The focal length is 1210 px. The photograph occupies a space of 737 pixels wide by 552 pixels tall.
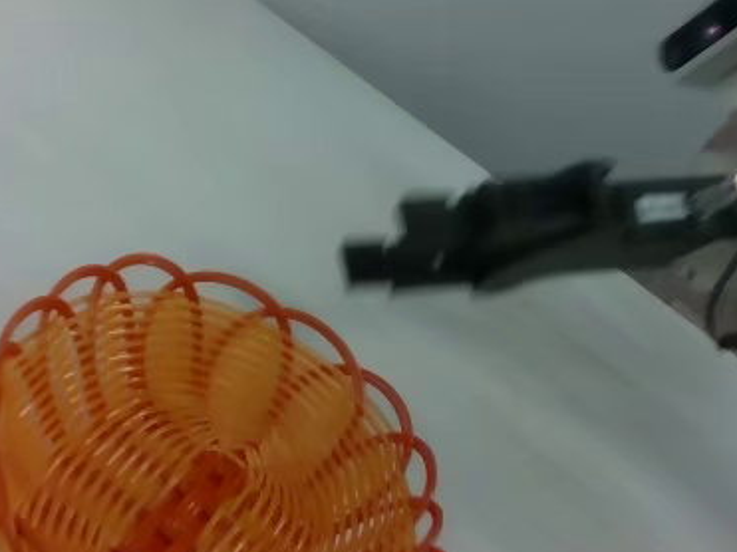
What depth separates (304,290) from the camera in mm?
543

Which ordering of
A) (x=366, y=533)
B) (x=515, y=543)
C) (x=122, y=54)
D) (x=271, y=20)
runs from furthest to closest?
(x=271, y=20) → (x=122, y=54) → (x=515, y=543) → (x=366, y=533)

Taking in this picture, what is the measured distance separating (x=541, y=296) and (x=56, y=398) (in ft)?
1.397

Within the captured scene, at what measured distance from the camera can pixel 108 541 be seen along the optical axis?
0.322m

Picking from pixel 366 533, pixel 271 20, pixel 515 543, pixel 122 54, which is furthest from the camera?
pixel 271 20

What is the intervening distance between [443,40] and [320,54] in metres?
0.090

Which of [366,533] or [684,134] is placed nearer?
[366,533]

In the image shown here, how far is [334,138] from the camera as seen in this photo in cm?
73.6

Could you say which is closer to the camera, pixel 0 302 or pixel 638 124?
pixel 0 302

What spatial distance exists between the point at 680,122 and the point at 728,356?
0.166 meters

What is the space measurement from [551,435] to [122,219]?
0.223 m

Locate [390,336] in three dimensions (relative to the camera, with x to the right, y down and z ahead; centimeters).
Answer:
(1.0, 2.8, 55.7)

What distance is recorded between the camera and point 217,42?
2.485 feet

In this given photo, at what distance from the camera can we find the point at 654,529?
21.82 inches

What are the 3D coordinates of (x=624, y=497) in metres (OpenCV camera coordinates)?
(0.115, 0.100, 0.561)

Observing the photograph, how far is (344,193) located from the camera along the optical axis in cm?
67.2

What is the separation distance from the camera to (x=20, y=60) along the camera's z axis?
0.568 m

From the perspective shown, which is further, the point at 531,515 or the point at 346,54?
the point at 346,54

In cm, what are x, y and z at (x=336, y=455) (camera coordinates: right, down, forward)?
(-1.0, 5.7, 38.6)

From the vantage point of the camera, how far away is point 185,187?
1.830ft

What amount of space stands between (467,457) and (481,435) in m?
0.026

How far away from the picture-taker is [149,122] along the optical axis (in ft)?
1.958

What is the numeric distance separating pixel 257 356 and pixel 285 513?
54mm
